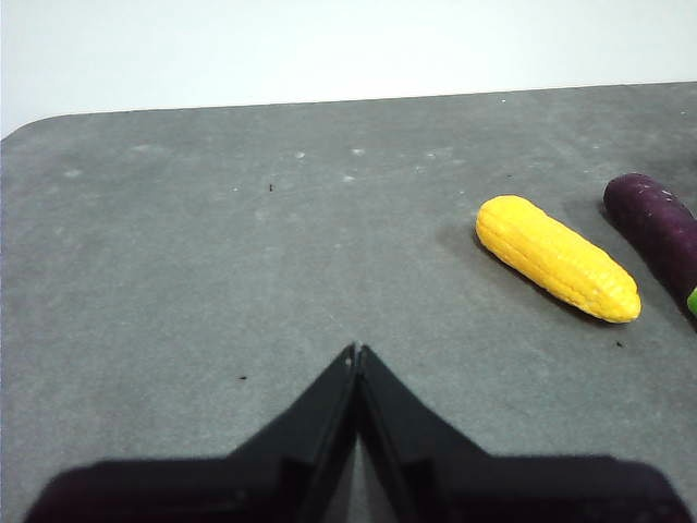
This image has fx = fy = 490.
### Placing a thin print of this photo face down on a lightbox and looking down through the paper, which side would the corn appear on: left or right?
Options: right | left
left

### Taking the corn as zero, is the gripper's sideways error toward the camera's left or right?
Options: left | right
left

